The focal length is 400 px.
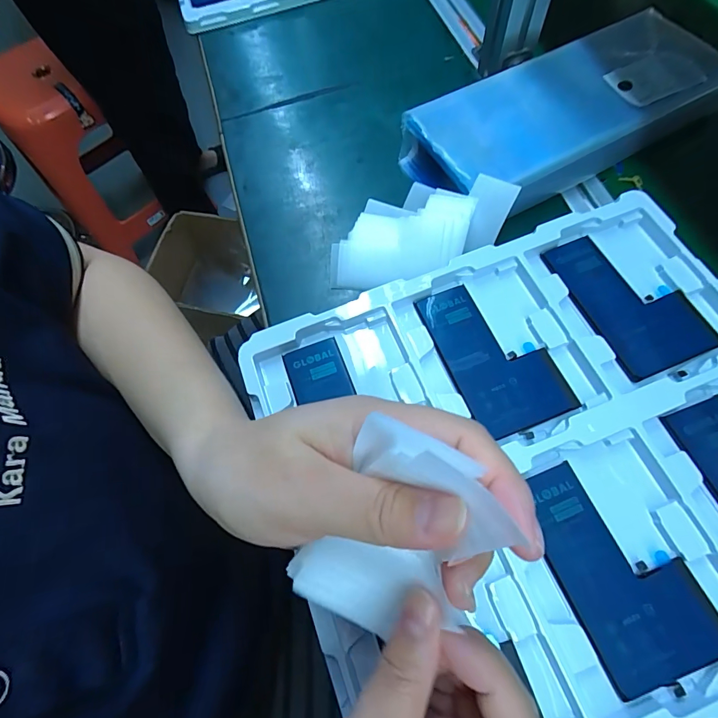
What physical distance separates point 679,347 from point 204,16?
2.131ft

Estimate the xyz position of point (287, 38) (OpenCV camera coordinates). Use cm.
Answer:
(-9.3, -41.6, 52.2)

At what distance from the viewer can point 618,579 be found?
21.4 centimetres

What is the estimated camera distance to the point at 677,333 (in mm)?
264

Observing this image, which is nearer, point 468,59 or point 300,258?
point 300,258

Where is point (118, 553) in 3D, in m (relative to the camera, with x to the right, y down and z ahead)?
(-0.112, 0.091, 0.188)

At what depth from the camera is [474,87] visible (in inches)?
15.00

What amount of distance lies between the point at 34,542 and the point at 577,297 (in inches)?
12.93

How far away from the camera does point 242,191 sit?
1.366 feet

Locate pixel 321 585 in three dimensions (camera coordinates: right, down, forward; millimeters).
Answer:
(-16, 94, 166)

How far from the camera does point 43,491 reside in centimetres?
17.0

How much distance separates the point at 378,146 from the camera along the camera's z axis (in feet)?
1.392

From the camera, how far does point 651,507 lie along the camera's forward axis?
0.227 m

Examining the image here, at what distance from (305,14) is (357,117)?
8.80 inches

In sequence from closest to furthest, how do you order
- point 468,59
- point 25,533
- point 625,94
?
point 25,533 → point 625,94 → point 468,59

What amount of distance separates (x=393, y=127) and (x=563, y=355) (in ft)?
1.025

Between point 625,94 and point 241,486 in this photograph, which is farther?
point 625,94

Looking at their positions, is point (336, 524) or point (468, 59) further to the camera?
point (468, 59)

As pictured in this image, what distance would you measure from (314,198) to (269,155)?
8.1 centimetres

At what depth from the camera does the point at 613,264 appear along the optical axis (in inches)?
11.25

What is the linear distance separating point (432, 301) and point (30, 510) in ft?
0.805

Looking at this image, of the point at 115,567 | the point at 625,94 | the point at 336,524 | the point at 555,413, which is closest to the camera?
the point at 336,524

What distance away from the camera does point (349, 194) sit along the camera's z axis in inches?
15.81
